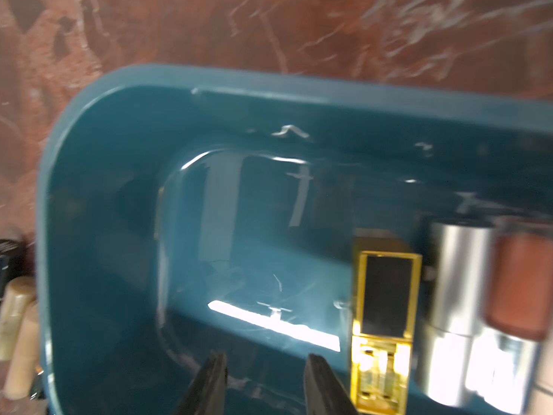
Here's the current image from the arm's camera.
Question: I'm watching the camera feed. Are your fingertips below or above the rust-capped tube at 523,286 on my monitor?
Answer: below

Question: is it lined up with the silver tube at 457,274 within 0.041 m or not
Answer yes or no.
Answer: no

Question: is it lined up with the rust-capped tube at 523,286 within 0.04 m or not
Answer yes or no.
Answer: no

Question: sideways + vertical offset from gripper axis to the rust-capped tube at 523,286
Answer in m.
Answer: 0.102 m to the right and 0.022 m up

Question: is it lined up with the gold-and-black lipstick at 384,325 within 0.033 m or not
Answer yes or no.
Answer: no

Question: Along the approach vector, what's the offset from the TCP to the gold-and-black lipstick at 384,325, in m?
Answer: 0.018 m

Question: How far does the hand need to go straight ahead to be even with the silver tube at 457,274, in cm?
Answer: 2.1 cm

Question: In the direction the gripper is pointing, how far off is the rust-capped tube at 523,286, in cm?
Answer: 1.6 cm

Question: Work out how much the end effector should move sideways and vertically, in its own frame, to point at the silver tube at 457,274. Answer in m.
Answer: 0.078 m to the right and 0.023 m up

